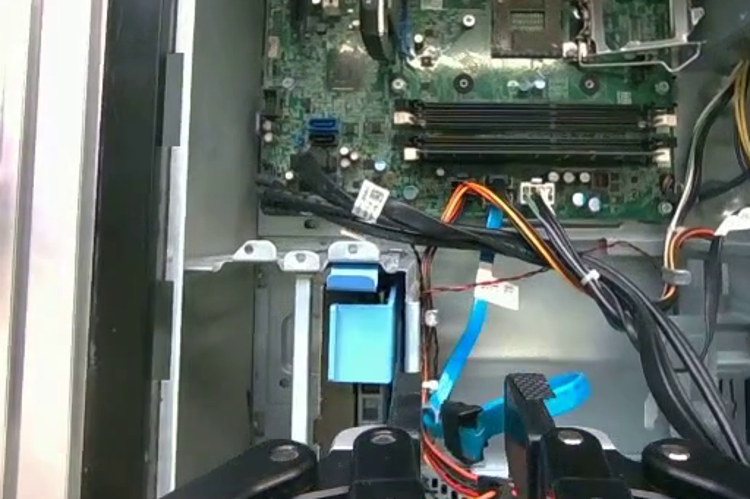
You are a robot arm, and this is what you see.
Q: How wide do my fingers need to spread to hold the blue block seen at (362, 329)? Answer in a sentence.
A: Measured across, the blue block seen at (362, 329) comes to 2.3 cm.
